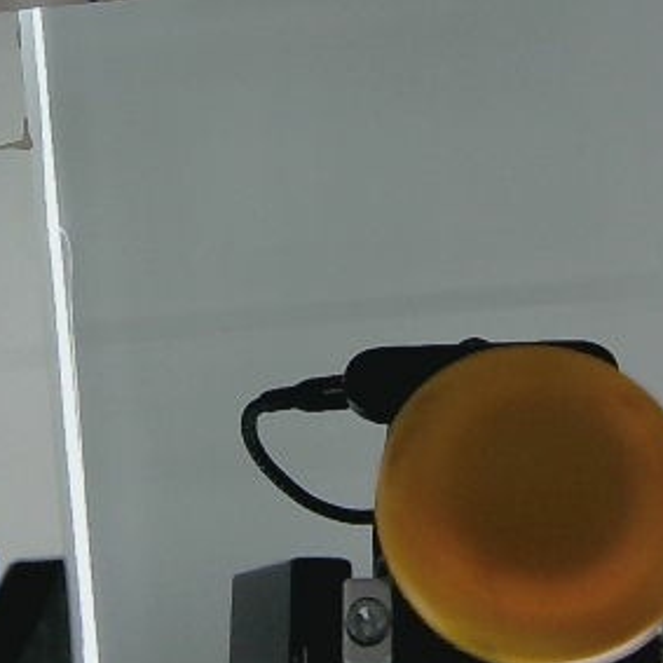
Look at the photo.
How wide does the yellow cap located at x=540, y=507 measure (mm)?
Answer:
38
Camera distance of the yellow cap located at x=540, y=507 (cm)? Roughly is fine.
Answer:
13
